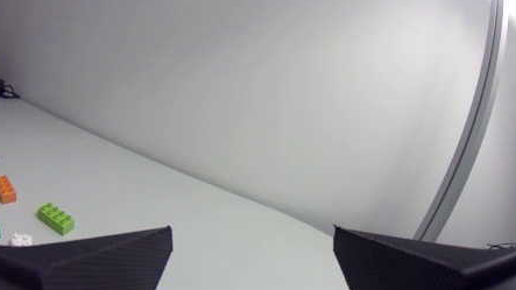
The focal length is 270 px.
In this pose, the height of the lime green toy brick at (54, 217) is 2.3 centimeters.
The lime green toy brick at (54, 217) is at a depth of 31.9 centimeters.
